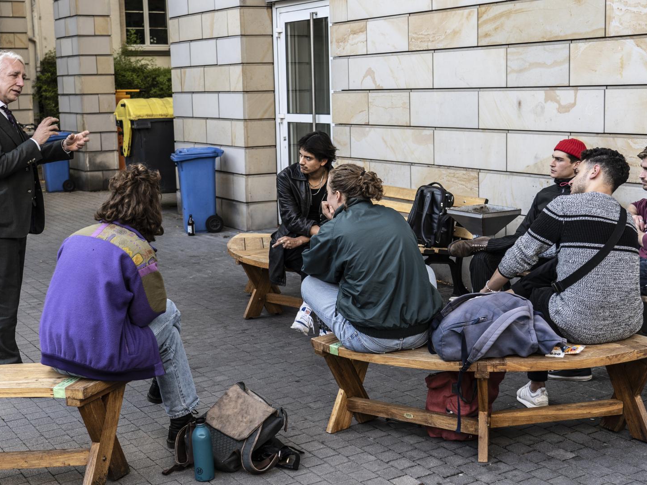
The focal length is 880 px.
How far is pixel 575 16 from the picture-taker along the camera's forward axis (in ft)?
22.8

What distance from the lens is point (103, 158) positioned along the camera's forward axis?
57.3 feet

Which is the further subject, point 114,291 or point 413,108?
point 413,108

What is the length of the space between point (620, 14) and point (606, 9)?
0.14 metres

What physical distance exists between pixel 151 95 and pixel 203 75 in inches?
515

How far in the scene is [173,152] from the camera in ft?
46.7

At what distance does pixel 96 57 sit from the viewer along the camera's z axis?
16958mm

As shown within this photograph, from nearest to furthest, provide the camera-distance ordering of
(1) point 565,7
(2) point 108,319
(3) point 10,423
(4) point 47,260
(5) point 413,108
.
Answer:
(2) point 108,319
(3) point 10,423
(1) point 565,7
(5) point 413,108
(4) point 47,260

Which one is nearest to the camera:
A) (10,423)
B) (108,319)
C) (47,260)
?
(108,319)

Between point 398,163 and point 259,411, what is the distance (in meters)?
5.00

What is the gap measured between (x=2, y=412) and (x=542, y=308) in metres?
3.28

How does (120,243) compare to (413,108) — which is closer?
(120,243)

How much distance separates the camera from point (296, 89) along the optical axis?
11297 millimetres

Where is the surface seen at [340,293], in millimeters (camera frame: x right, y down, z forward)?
(92, 269, 4672)

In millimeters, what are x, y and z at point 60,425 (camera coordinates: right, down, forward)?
(-1530, 1065, 5107)

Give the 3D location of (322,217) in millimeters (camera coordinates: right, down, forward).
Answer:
(-5, -203, 7004)

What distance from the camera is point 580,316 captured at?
177 inches

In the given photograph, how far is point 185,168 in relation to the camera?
1164 cm

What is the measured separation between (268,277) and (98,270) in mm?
3334

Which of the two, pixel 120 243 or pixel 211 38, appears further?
pixel 211 38

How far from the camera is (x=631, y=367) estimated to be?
462 cm

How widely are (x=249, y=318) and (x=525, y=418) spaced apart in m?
3.42

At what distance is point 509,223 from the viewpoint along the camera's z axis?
7.59m
